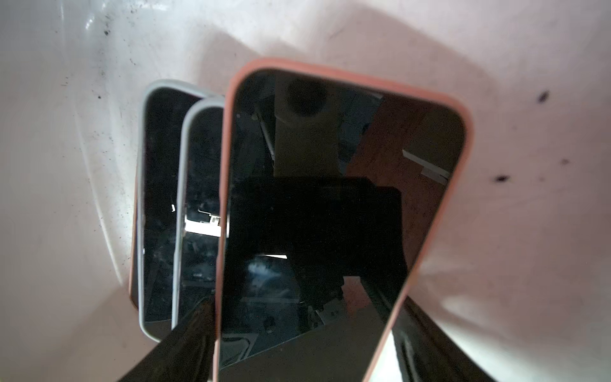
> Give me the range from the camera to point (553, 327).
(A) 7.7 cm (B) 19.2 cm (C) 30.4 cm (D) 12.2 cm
(A) 7.7 cm
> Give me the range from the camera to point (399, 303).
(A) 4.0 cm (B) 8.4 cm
(B) 8.4 cm
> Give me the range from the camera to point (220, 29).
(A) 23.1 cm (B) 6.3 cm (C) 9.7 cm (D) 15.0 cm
(C) 9.7 cm
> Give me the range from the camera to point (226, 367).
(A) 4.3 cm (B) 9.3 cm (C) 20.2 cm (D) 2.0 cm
(B) 9.3 cm
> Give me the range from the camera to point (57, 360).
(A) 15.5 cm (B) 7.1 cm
(A) 15.5 cm
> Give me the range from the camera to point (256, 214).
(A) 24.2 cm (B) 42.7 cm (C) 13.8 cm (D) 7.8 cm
(D) 7.8 cm
